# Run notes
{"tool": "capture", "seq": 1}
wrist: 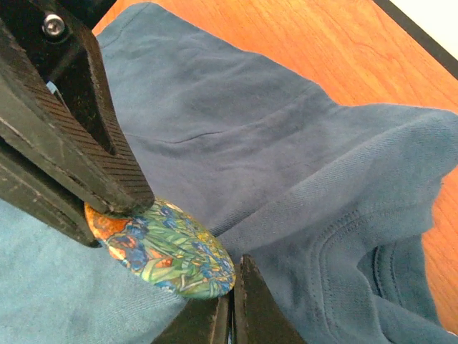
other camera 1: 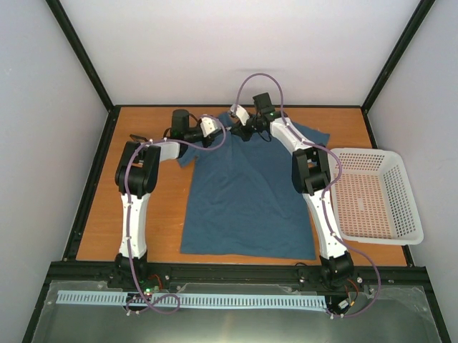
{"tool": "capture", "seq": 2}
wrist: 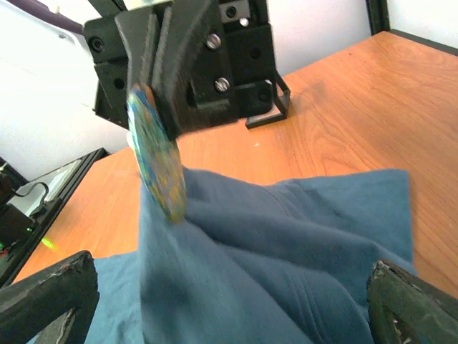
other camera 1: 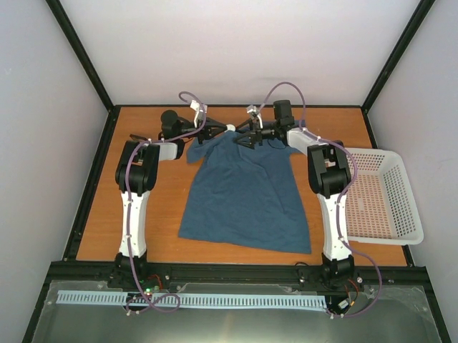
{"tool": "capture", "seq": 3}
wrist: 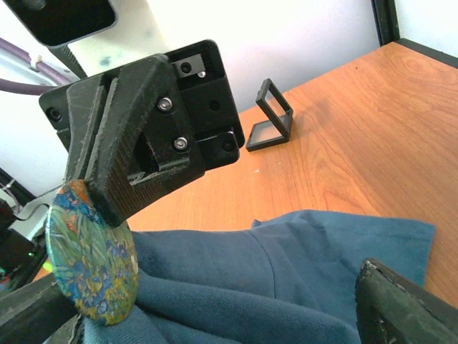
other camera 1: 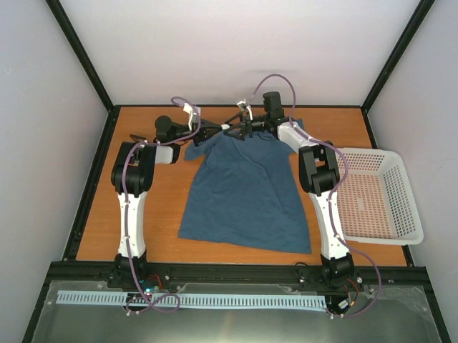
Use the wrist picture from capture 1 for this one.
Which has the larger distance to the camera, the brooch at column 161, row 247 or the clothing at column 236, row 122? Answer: The clothing, it's more distant.
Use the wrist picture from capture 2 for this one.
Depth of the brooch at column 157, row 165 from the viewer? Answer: 8.0 centimetres, roughly.
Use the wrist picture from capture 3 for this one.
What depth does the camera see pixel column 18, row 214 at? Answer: It's roughly 76.9 centimetres from the lens.
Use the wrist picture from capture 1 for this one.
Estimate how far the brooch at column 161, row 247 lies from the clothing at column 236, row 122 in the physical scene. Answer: They're about 14.2 centimetres apart.
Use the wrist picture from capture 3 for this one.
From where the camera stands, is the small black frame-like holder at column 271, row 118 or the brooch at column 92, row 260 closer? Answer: The brooch is closest.
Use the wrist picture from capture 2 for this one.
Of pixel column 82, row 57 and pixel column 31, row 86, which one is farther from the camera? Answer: Pixel column 31, row 86.
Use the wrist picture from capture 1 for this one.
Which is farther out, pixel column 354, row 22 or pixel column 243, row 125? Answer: Pixel column 354, row 22 is the farther one.
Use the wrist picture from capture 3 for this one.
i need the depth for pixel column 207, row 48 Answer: Approximately 14.7 centimetres.
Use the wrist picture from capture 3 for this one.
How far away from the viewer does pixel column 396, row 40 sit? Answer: Estimated at 53.6 centimetres.
